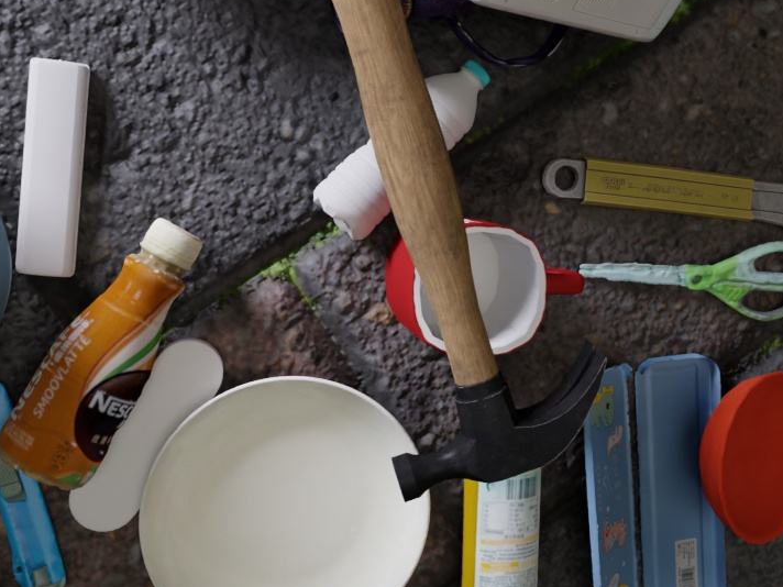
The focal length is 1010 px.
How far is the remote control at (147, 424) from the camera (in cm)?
63.9
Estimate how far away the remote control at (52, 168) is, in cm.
60.9
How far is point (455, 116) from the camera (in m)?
0.624
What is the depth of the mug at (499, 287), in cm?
64.1
